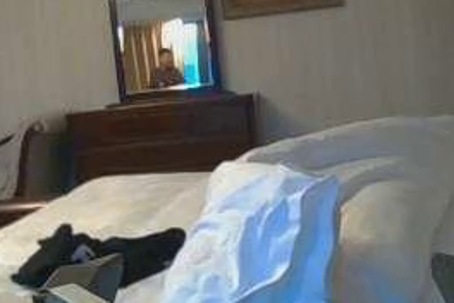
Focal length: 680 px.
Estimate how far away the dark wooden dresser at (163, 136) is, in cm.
408.4
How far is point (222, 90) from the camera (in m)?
4.43
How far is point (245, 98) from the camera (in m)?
3.96
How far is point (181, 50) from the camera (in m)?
4.44
